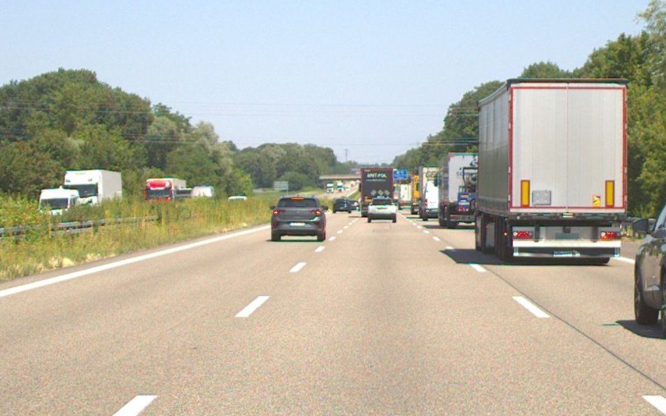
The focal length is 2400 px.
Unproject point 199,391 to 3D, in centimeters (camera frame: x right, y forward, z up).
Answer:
(-102, 1843, -140)

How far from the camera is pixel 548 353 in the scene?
74.2ft

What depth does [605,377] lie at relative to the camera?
19.8 metres

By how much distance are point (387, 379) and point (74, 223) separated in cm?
3875

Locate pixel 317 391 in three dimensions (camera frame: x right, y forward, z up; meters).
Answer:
(-0.12, 18.23, -1.39)

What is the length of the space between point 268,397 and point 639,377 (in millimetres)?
3657

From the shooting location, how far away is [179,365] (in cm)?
2108

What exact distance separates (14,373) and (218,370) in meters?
1.71

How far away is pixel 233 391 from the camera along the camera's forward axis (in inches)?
723

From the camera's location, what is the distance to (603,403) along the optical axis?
56.9 feet

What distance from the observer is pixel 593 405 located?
56.2 feet

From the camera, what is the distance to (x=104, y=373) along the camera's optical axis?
20119 millimetres

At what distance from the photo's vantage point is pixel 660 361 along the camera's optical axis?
21.6 metres

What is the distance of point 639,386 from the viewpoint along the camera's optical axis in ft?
61.4

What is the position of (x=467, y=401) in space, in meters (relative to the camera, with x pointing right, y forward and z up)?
(0.98, 17.48, -1.41)

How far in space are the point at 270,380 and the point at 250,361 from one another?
6.15 feet
